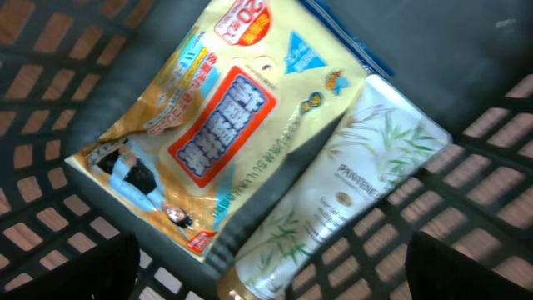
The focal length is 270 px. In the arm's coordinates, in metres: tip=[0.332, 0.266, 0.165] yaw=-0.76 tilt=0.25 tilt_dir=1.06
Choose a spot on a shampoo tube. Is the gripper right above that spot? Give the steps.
Shampoo tube: pixel (386, 140)
Where the gripper would land: (275, 169)
Gap right in the picture ≈ 0.078 m
Gap up in the picture ≈ 0.021 m
Picture right, in the arm's axes = (cos(yaw), sin(yaw)) = (cos(-0.76), sin(-0.76)) = (0.725, -0.689)
Picture up, in the arm's axes = (-sin(yaw), cos(yaw)) = (0.689, 0.725)
Move = gap right · picture right + gap up · picture up = 0.078 · (0.725, -0.689) + 0.021 · (0.689, 0.725) = (0.071, -0.039) m
Goal = tip + move = (0.332, 0.266) + (0.071, -0.039) = (0.403, 0.227) m
Distance to move = √(0.071² + (-0.039)²) = 0.081 m
Lined up (within 0.02 m)? 0.081 ≥ 0.02, so no
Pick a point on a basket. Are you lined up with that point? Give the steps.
Basket: pixel (455, 51)
Where the gripper would land: (275, 169)
Gap right in the picture ≈ 0.133 m
Gap up in the picture ≈ 0.086 m
Picture right, in the arm's axes = (cos(yaw), sin(yaw)) = (cos(-0.76), sin(-0.76)) = (0.725, -0.689)
Picture up, in the arm's axes = (-sin(yaw), cos(yaw)) = (0.689, 0.725)
Move = gap right · picture right + gap up · picture up = 0.133 · (0.725, -0.689) + 0.086 · (0.689, 0.725) = (0.156, -0.029) m
Goal = tip + move = (0.332, 0.266) + (0.156, -0.029) = (0.488, 0.237) m
Distance to move = √(0.156² + (-0.029)²) = 0.159 m
Lined up (within 0.02 m)? 0.159 ≥ 0.02, so no
